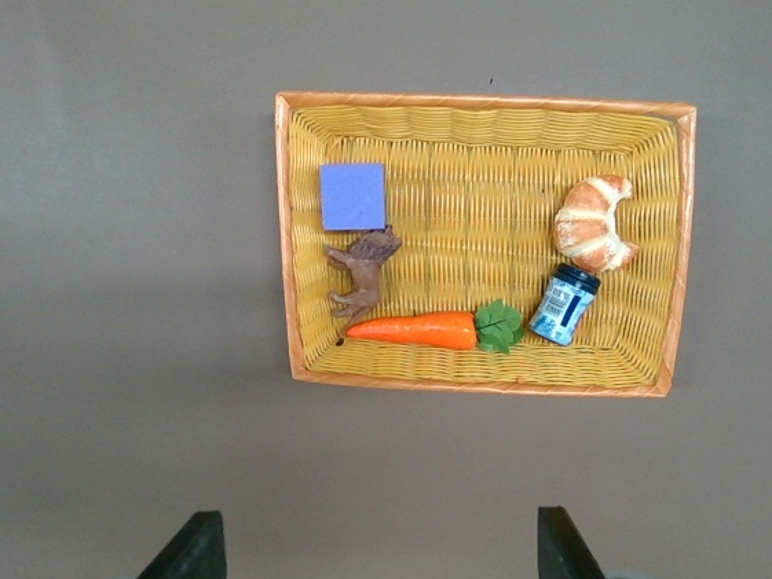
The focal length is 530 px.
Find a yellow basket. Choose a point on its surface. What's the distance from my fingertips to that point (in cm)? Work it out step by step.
Where the fingertips would meet: pixel (383, 516), depth: about 16.4 cm
Yellow basket: pixel (480, 169), depth: about 56.1 cm
Forward = object depth - fingertip depth = 56.1 - 16.4 = 39.7 cm
Right of the fingertips: about 7.7 cm
Down from the fingertips: about -22.1 cm
Distance = sqrt(forward^2 + right^2 + down^2) = sqrt(39.7^2 + 7.7^2 + (-22.1)^2) = 46.1 cm
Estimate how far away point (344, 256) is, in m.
0.556
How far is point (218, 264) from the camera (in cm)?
59.5
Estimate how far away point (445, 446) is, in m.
0.627
